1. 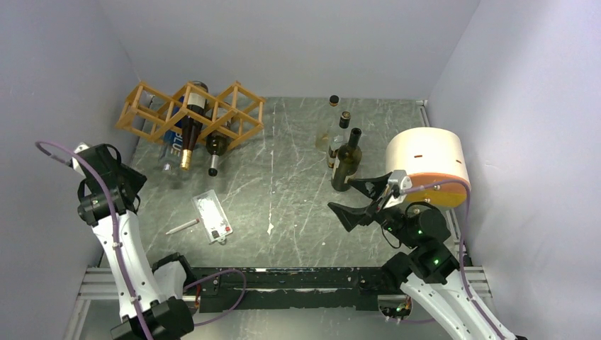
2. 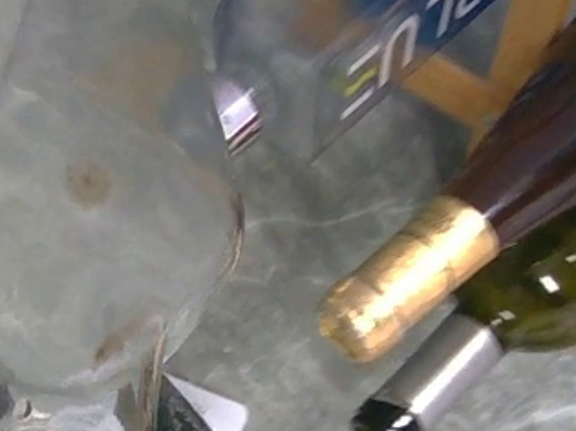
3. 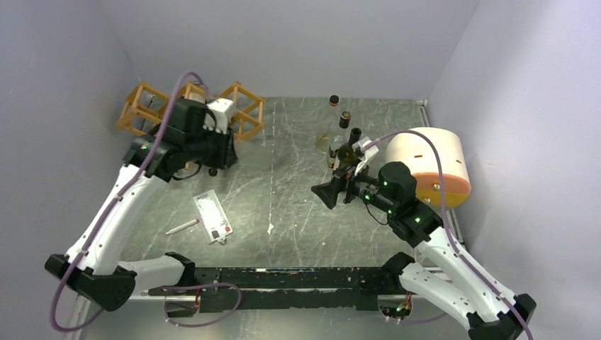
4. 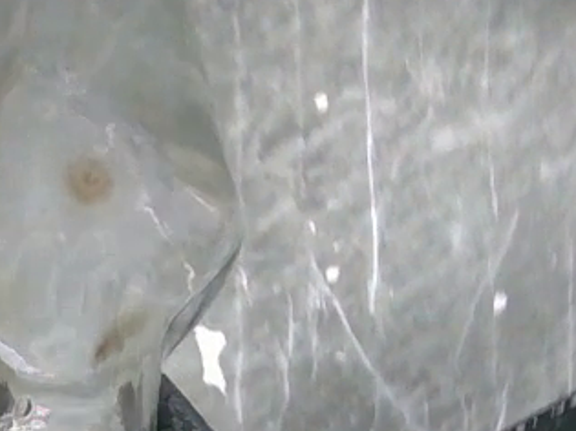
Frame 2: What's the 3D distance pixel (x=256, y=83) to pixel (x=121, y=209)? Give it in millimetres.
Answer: 202 mm
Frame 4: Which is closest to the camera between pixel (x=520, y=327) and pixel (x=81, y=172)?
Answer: pixel (x=81, y=172)
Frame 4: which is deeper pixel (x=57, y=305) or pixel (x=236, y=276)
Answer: pixel (x=236, y=276)
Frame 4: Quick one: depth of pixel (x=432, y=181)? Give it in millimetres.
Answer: 482 mm
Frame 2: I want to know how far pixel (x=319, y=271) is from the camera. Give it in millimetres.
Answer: 434 mm
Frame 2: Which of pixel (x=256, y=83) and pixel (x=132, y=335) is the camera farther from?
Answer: pixel (x=256, y=83)
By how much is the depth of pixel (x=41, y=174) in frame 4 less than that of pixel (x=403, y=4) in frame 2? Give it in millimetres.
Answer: 213 mm
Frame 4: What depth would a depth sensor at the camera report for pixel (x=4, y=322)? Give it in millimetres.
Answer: 108 mm
